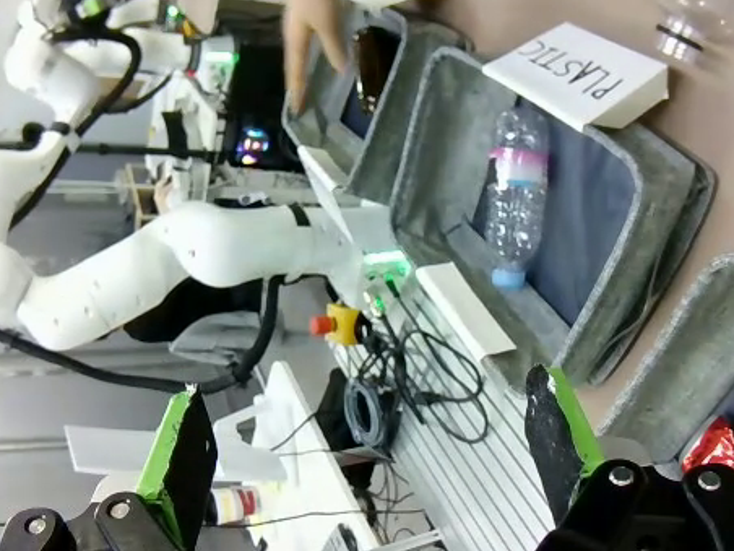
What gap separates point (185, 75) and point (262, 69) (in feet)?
1.145

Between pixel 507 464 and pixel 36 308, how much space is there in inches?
28.78

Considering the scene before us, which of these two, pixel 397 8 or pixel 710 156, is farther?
pixel 397 8

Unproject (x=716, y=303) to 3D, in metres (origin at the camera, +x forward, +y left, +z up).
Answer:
(0.353, -0.237, -0.020)

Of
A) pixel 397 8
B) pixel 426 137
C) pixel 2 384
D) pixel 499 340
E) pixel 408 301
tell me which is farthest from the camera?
pixel 2 384

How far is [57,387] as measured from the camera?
10.868 ft

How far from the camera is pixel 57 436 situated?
3.065 meters

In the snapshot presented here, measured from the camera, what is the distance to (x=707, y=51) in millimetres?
392

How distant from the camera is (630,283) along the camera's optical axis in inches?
16.19

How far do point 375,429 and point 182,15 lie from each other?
1.686m

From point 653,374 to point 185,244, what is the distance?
68.4cm

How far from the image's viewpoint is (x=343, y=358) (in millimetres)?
1218

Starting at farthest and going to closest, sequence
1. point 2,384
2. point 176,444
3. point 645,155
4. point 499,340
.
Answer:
1. point 2,384
2. point 499,340
3. point 645,155
4. point 176,444

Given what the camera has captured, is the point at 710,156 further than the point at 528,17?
No

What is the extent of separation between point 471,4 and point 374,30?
17.8 cm

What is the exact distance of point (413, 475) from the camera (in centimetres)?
104.0

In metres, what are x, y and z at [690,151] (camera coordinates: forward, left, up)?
(0.418, -0.260, 0.096)

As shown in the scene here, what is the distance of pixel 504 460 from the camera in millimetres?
830

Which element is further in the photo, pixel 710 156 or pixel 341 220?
pixel 341 220

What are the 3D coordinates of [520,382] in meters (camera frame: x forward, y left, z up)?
(0.492, -0.132, -0.092)

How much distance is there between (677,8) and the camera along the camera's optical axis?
388 mm

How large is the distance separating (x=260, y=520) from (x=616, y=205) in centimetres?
115.6

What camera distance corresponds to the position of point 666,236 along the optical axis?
0.395 m
